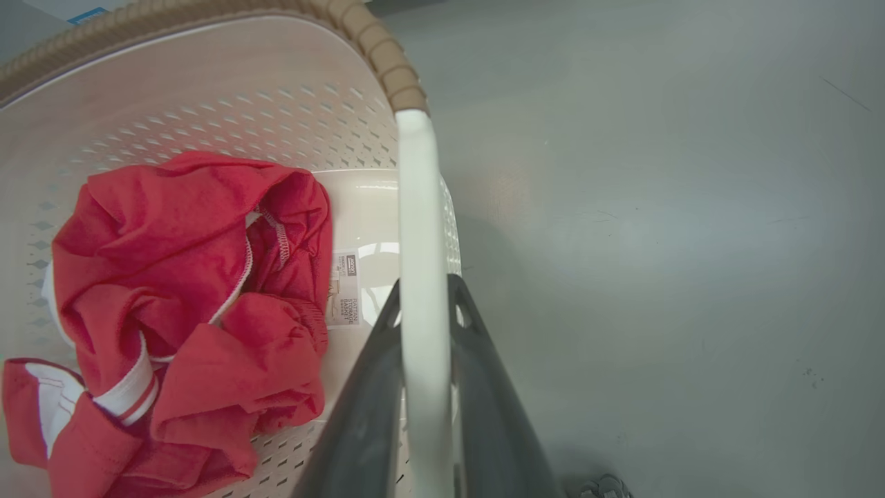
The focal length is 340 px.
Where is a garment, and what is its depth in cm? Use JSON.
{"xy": [189, 289], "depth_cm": 18.8}
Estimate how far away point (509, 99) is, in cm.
23.5
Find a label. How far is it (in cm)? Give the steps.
Location: (342, 298)
Edges: (340, 251), (343, 327)
Size in the image = sqrt((343 - 340)^2 + (327 - 251)^2) = 76 px
Real size ≈ 5.0 cm
Depth = focal length * real size / size in the image = 340 * 5.0 / 76 = 22.4 cm
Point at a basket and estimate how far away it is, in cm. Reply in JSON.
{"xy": [274, 81], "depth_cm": 14.9}
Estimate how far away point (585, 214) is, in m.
0.221
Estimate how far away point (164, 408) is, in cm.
14.6
